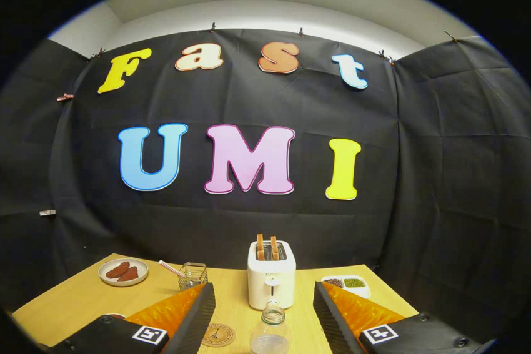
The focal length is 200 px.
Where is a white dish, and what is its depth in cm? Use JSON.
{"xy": [110, 265], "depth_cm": 59.0}
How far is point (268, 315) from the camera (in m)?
0.23
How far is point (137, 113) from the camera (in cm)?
70.5
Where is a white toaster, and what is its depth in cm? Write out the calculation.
Pixel: (271, 274)
Opposite edges: (247, 275), (295, 274)
Span in pixels = sqrt((295 - 247)**2 + (275 - 274)**2) = 48 px
True span ~ 11.7 cm
Depth = focal length * true span / span in pixels = 200 * 11.7 / 48 = 48.8 cm
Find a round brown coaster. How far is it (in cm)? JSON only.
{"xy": [218, 336], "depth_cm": 35.7}
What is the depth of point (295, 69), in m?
0.74
